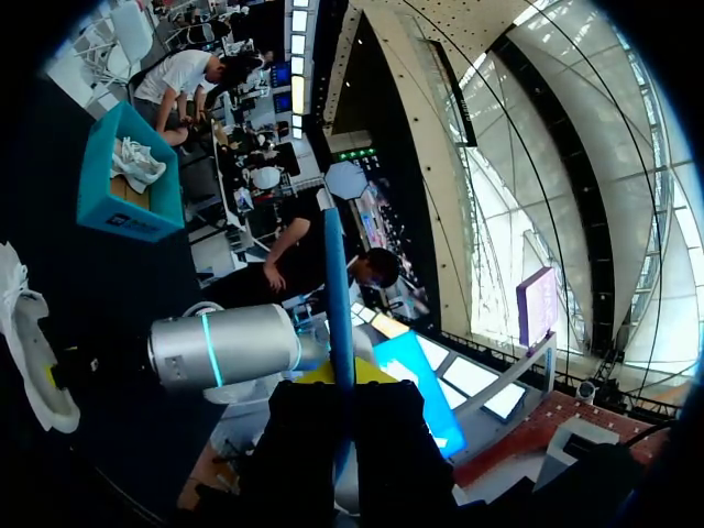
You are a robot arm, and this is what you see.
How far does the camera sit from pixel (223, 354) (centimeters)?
22.2 cm, roughly.
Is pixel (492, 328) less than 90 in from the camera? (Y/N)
N
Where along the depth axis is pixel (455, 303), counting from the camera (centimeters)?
Depth: 577.4 cm.
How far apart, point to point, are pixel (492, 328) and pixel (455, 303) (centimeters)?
It comes to 126.8 cm.
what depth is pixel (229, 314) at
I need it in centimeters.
Roughly 25.9 cm.
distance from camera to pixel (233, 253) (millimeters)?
Depth: 2387 mm.
